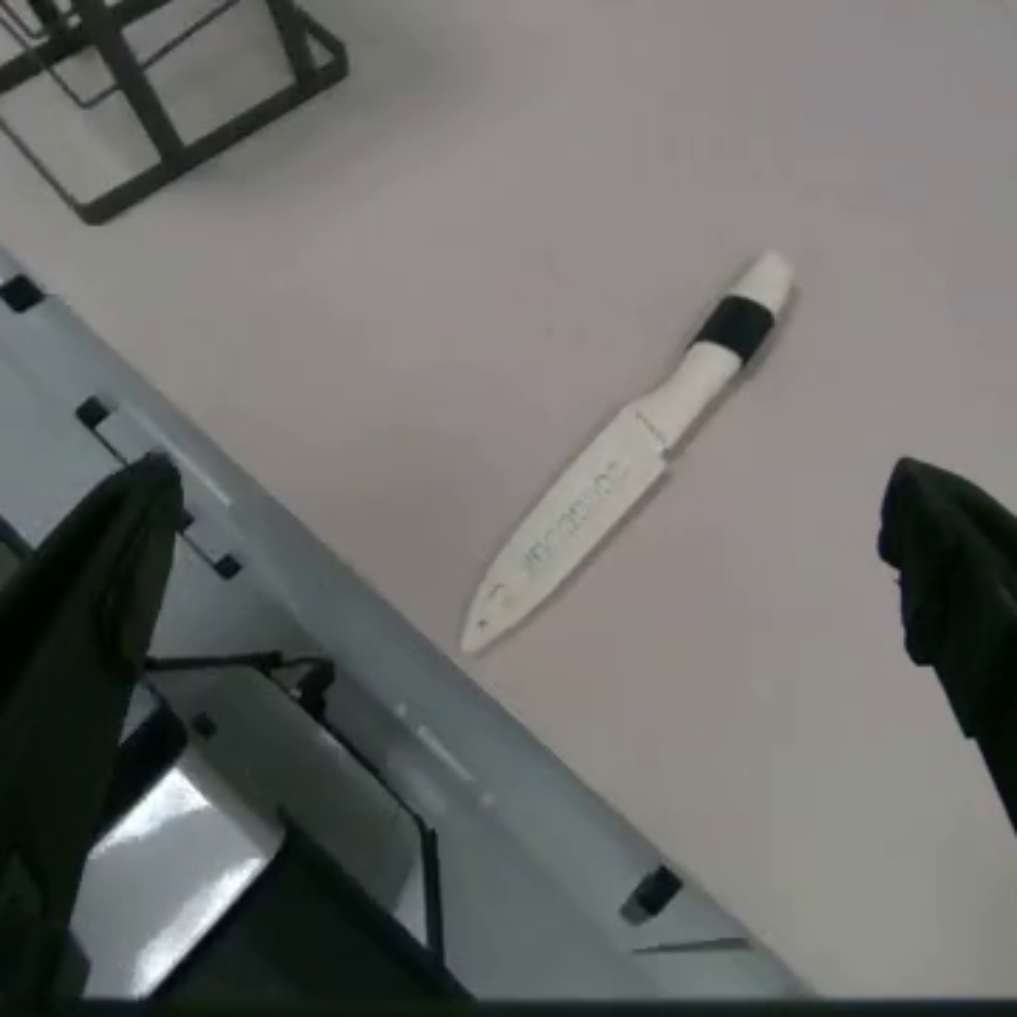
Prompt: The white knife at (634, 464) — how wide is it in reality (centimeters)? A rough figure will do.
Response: For the white knife at (634, 464), the width is 3cm.

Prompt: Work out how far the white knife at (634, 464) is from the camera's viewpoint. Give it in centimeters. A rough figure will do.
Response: The white knife at (634, 464) has a depth from the camera of 30cm.

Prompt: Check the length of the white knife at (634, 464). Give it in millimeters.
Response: At full length, the white knife at (634, 464) measures close to 169mm.

